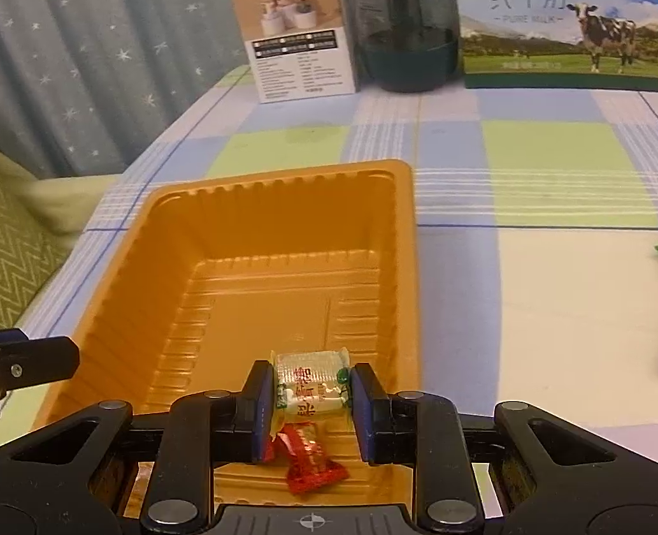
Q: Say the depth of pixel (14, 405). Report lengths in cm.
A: ~32.5 cm
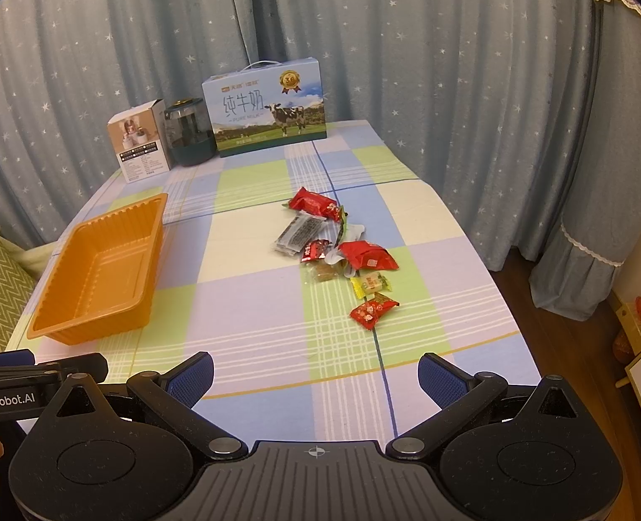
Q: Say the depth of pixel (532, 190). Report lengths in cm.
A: ~116.5 cm
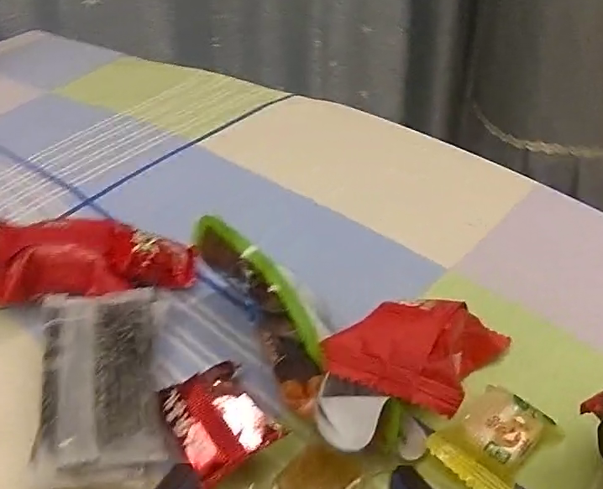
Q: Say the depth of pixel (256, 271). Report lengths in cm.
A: ~21.8 cm
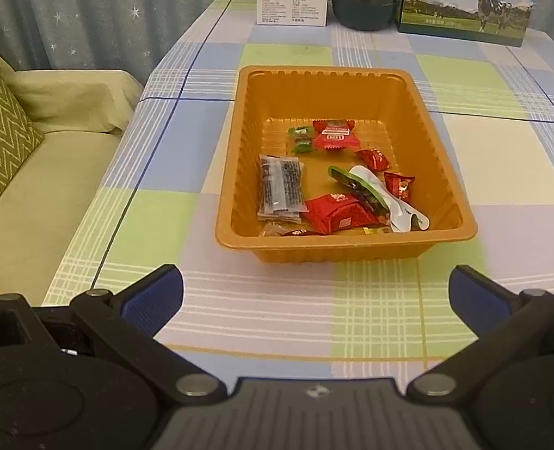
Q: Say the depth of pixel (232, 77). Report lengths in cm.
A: ~58.1 cm
